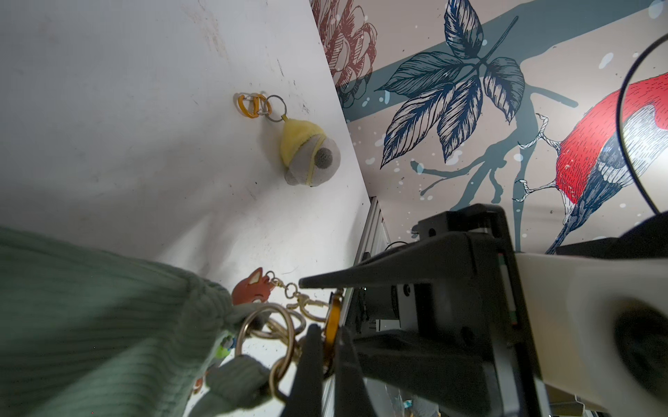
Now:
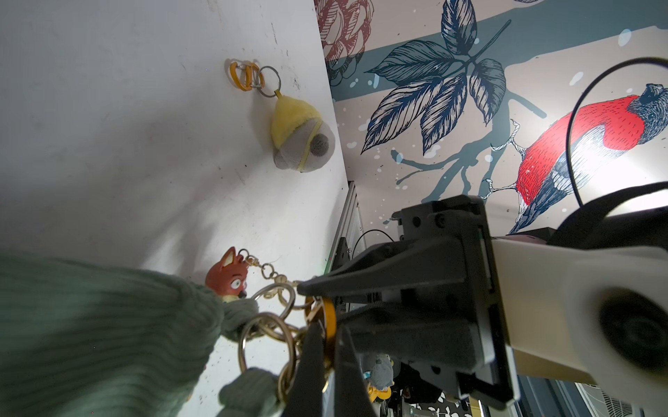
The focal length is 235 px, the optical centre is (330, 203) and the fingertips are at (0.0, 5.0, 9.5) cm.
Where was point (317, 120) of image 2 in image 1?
[320, 135]
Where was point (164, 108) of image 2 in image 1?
[179, 137]
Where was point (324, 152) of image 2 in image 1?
[328, 164]
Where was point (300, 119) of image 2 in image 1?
[304, 136]
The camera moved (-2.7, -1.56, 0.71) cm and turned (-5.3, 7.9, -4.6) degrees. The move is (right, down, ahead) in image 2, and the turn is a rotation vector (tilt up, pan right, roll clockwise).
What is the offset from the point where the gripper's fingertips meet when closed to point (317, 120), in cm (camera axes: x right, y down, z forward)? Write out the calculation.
Same point in image 1: (320, 135)
Lens distortion: small
Corrected for the turn = (320, 135) rotated by (5.3, -7.9, 4.6) degrees = (293, 108)
Parallax in x = 293 − 317 = -24 px
Pixels from centre = 293 − 330 = -37 px
Depth = (focal length × move right − pixels from centre × move ahead) ÷ parallax = (235 × (-2.7) − (-37) × 0.71) ÷ (-24) = (-634.5 − (-26.27)) ÷ (-24) = -608.23 ÷ (-24) = 25.3 cm
Right of the camera ≈ -1.4 cm
Down from the camera ≈ -8.5 cm
Offset = (right, down, depth) − fingertips = (-1.4, -8.5, 25.3) − (0.0, 5.0, 9.5) = (-1.4, -13.5, 15.8) cm
Between the fingers? no
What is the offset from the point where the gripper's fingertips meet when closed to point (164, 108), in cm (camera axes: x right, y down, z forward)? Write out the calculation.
Same point in image 1: (179, 137)
Lens distortion: small
Corrected for the turn = (179, 137) rotated by (5.3, -7.9, 4.6) degrees = (129, 89)
Parallax in x = 129 − 164 = -35 px
Pixels from centre = 129 − 330 = -201 px
Depth = (focal length × move right − pixels from centre × move ahead) ÷ parallax = (235 × (-2.7) − (-201) × 0.71) ÷ (-35) = (-634.5 − (-142.71)) ÷ (-35) = -491.79 ÷ (-35) = 14.1 cm
Right of the camera ≈ -10.0 cm
Down from the camera ≈ -5.3 cm
Offset = (right, down, depth) − fingertips = (-10.0, -5.3, 14.1) − (0.0, 5.0, 9.5) = (-10.0, -10.3, 4.6) cm
Between the fingers? no
